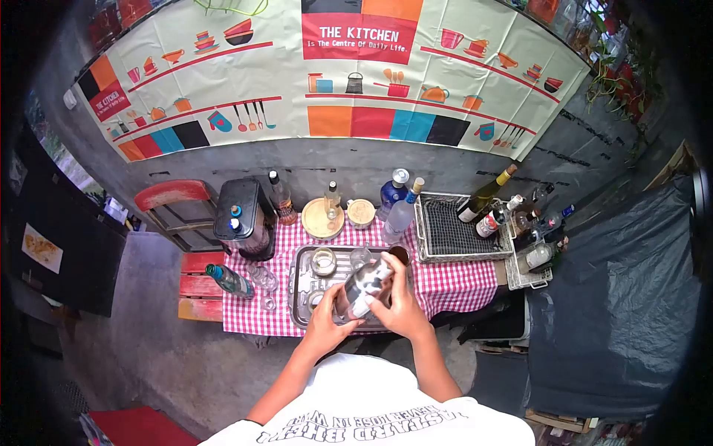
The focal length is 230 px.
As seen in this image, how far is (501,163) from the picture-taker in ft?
2.294

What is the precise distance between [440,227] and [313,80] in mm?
705

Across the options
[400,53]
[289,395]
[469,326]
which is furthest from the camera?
[469,326]

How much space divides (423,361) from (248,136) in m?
0.680

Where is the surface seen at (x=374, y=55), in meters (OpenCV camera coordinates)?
(0.034, -0.337, 0.368)

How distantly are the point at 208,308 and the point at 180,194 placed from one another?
59.9 cm

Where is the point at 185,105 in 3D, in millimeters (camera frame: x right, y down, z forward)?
(-446, -307, 406)

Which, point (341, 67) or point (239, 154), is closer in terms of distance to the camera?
point (341, 67)

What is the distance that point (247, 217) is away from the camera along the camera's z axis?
1.990 feet

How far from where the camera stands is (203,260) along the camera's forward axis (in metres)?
1.057

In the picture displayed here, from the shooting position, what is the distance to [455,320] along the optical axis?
1.317m

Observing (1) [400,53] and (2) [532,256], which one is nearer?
(1) [400,53]

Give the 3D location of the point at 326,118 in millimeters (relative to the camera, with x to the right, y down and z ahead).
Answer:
(-77, -263, 527)

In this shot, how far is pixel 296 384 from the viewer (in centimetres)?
32.8

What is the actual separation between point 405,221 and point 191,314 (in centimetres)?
112.8

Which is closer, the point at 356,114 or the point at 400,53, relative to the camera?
the point at 400,53

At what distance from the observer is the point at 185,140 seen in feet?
1.679

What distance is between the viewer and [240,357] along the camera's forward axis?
119.2 centimetres

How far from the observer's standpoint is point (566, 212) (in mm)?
647

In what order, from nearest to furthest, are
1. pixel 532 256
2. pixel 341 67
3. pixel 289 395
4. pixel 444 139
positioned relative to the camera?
pixel 289 395 < pixel 341 67 < pixel 444 139 < pixel 532 256

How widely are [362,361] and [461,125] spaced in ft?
2.154

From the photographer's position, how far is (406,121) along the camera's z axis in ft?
1.770

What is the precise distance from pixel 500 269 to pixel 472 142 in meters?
0.558
